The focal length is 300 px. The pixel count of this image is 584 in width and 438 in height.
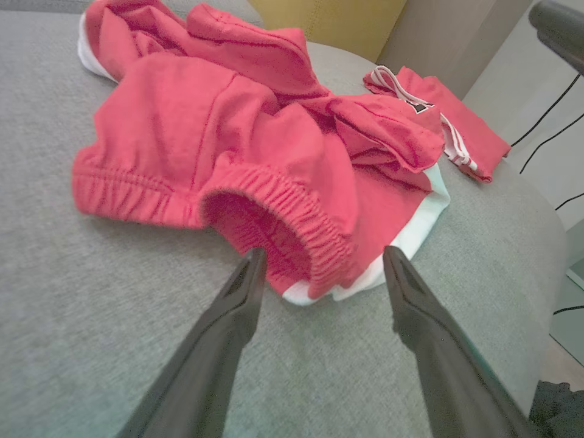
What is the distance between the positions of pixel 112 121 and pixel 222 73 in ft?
0.191

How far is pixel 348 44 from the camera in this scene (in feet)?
2.278

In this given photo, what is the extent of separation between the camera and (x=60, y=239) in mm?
117

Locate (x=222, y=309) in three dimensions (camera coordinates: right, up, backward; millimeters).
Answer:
(-18, -24, -78)

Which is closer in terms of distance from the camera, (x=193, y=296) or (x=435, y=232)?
(x=193, y=296)

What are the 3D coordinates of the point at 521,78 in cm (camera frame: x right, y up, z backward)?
(65.9, 40.7, -79.1)

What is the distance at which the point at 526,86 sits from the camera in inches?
31.07

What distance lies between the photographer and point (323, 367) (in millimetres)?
120

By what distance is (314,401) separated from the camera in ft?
0.363

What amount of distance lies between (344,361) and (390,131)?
14.8 cm

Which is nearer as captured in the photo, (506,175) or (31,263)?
(31,263)

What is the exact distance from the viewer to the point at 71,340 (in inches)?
3.84

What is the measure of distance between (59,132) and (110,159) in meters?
0.057

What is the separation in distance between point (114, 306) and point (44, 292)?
0.072 feet

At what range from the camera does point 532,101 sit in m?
0.789

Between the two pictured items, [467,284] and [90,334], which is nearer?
[90,334]

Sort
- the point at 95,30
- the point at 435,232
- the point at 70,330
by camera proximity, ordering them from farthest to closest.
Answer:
the point at 435,232, the point at 95,30, the point at 70,330

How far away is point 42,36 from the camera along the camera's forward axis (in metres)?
0.211

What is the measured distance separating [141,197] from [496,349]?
0.208 m

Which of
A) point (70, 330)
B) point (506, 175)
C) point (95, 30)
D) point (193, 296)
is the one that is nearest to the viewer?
point (70, 330)

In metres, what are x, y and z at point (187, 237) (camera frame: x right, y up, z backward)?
(-0.045, -0.008, -0.134)

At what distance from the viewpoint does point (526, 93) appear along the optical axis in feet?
2.606

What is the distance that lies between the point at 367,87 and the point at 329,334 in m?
0.316
